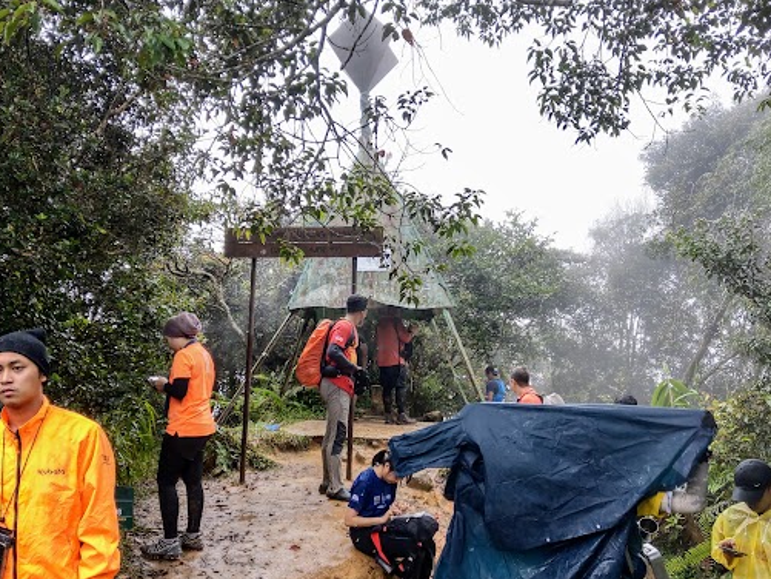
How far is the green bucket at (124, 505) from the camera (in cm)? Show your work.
Edges: (124, 485), (125, 530)
Real span ≈ 37.3 cm
Span in pixels = √((125 − 124)² + (530 − 485)²) = 45 px
Focal length ≈ 720 px
Distance = focal length × real span ÷ span in pixels = 720 × 37.3 ÷ 45 = 596.8 cm
